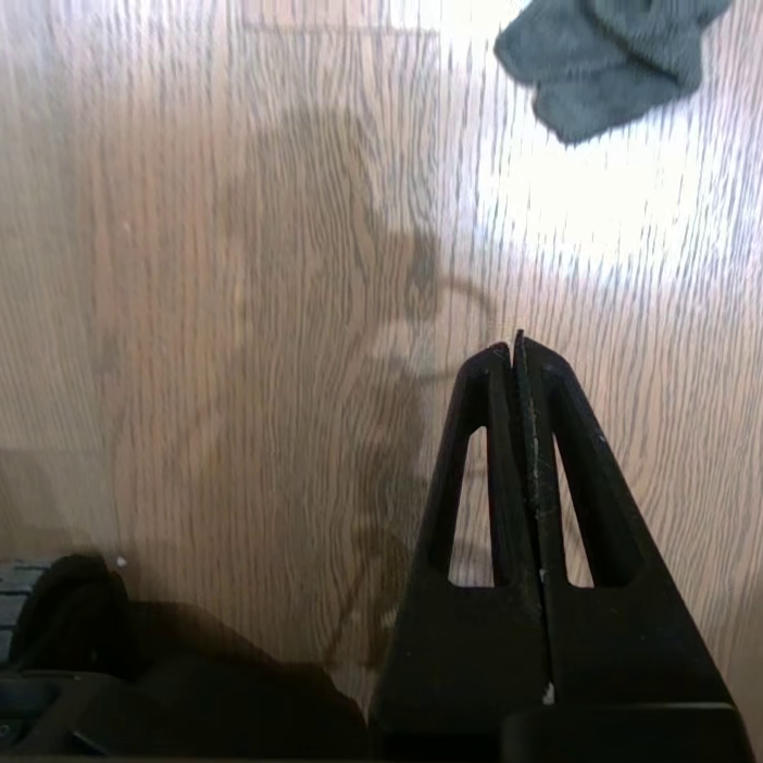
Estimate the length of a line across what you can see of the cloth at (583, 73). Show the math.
Real size ≈ 12.2 cm
Edge pixels: (505, 73), (703, 73)
Apparent size = 703 - 505 = 198 px
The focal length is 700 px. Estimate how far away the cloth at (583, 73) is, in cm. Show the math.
Distance from the camera = focal length × real size / apparent size = 700 × 12.2 / 198 = 43.1 cm
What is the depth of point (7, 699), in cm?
37.4
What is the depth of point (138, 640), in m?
0.57
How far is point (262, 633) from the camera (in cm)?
56.9
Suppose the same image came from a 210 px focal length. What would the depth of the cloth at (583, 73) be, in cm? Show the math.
Distance from the camera = focal length × real size / apparent size = 210 × 12.2 / 198 = 12.9 cm
